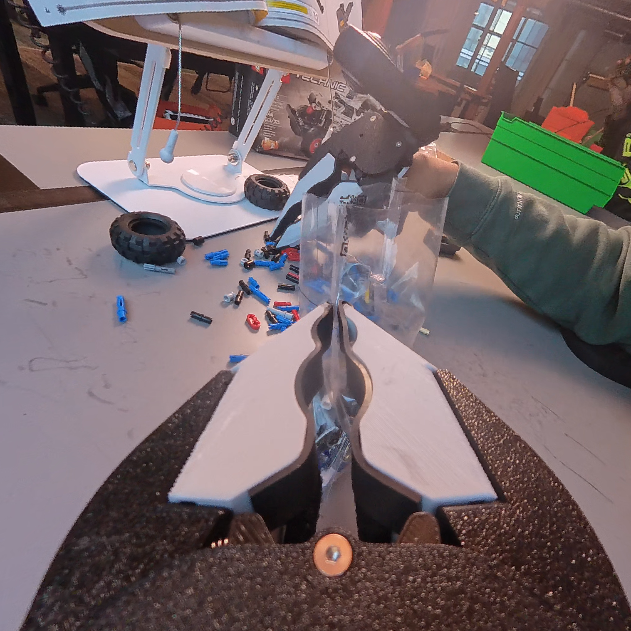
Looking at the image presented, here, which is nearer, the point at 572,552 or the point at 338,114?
the point at 572,552

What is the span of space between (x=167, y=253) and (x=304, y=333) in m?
0.229

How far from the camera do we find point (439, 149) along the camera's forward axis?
0.793 meters

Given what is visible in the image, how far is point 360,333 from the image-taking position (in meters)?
0.114

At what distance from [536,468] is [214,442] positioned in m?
0.070

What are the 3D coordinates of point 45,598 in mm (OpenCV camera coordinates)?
(-40, 43, 50)

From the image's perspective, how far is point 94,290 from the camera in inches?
10.53

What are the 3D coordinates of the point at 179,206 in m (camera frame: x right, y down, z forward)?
(-0.144, -0.115, 0.387)

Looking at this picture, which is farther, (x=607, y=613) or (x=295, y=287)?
(x=295, y=287)

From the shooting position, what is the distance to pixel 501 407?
278 mm

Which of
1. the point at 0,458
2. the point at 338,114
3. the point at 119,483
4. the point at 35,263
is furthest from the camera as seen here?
the point at 338,114

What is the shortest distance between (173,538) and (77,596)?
0.045ft

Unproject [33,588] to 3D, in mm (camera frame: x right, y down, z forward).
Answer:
(-112, 110, 134)

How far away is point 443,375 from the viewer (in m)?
0.092

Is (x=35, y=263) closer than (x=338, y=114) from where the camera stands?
Yes

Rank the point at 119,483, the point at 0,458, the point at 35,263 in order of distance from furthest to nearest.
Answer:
the point at 35,263 > the point at 0,458 > the point at 119,483

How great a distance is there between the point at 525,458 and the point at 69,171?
473 mm

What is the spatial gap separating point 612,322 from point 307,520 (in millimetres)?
411

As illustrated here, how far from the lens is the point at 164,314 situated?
0.873ft

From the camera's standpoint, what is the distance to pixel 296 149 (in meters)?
0.619

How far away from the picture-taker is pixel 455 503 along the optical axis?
5.9cm

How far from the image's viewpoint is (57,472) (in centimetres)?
16.8

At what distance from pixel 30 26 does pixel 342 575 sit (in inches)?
95.91
